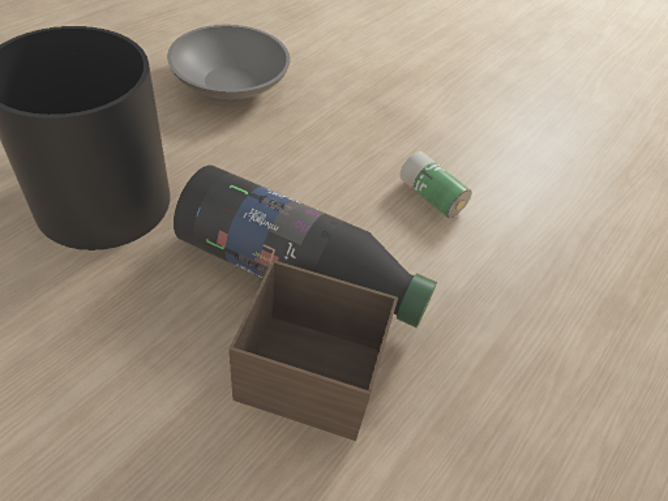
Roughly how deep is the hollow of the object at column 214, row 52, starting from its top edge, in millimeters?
approximately 24 mm
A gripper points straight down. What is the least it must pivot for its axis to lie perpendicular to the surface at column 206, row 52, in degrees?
approximately 37 degrees
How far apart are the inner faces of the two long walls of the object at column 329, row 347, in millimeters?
approximately 56 mm
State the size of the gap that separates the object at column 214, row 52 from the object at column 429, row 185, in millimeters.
approximately 130 mm
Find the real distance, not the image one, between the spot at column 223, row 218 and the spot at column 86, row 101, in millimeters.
approximately 139 mm
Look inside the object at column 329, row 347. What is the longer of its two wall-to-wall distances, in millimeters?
approximately 68 mm
